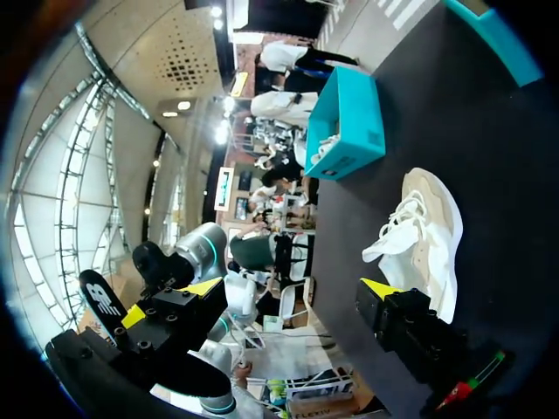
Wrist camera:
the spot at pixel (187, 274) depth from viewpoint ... 0.28 m.
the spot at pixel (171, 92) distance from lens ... 3.85 m.
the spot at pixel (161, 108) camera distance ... 4.05 m.
